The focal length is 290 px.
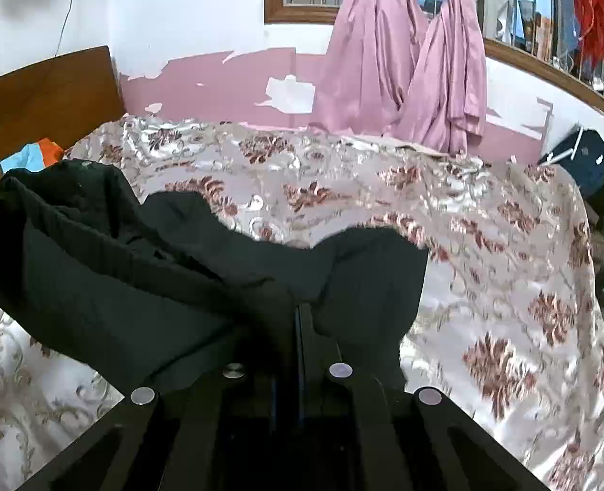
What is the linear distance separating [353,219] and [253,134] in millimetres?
621

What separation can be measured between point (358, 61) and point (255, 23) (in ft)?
1.51

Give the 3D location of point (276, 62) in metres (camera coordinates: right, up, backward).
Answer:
(-0.091, 0.747, -1.035)

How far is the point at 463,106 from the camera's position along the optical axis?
86.8 centimetres

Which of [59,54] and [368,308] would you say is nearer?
[368,308]

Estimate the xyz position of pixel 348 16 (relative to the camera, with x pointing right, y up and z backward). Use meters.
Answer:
(0.189, 0.837, -0.833)

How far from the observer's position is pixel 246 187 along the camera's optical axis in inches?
26.47

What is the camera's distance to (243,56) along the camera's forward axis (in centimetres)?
104.0

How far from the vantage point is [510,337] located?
41.8 centimetres

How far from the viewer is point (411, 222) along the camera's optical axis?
0.54 meters

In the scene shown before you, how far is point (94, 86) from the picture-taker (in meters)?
1.01

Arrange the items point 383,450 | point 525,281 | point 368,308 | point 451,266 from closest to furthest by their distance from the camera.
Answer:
point 383,450 < point 368,308 < point 451,266 < point 525,281

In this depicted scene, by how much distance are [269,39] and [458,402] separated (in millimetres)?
1277

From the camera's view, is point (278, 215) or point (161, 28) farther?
point (161, 28)

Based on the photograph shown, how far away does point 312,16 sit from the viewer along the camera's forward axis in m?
0.88

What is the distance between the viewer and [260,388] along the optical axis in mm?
77

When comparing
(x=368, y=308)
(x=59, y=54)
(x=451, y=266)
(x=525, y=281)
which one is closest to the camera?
(x=368, y=308)

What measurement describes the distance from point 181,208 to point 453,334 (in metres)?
0.51

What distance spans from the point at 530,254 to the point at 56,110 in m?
1.81

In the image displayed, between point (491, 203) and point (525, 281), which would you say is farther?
point (491, 203)

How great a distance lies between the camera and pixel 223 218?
23.28 inches

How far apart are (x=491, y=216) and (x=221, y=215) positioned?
0.75 m

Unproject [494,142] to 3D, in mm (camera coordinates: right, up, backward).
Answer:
(800, 410, -965)
